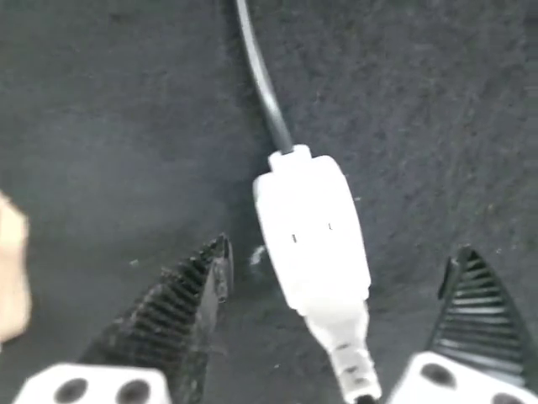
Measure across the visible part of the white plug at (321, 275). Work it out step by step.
Actual size: about 2.9 cm
Opposite edges: (281, 286), (367, 263)
Size in pixels = sqrt((367 - 281)^2 + (286 - 263)^2) = 89 px
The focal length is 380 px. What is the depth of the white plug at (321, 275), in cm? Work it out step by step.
Depth = focal length * actual size / size in pixels = 380 * 2.9 / 89 = 12.4 cm
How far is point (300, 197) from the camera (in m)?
0.12
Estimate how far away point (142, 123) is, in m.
0.12
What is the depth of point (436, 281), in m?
0.17
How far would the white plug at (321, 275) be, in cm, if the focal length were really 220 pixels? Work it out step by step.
Depth = focal length * actual size / size in pixels = 220 * 2.9 / 89 = 7.2 cm
